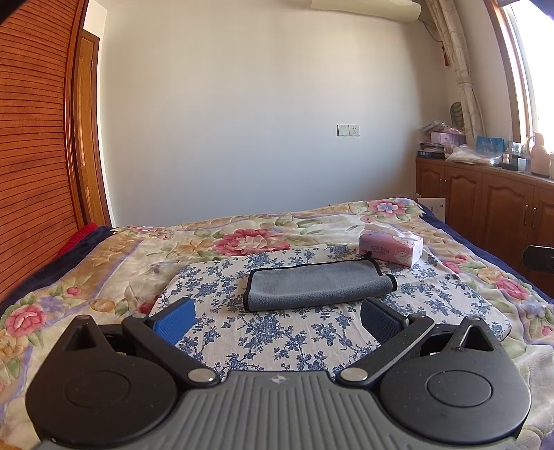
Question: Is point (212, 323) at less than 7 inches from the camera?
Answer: no

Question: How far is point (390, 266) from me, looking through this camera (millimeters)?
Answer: Approximately 598 millimeters.

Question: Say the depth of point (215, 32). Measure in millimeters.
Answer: It's about 1424 millimeters away.

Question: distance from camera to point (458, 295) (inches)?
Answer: Estimated at 17 inches.

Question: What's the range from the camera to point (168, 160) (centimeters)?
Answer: Depth: 173 centimeters.

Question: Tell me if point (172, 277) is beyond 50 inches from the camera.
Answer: no

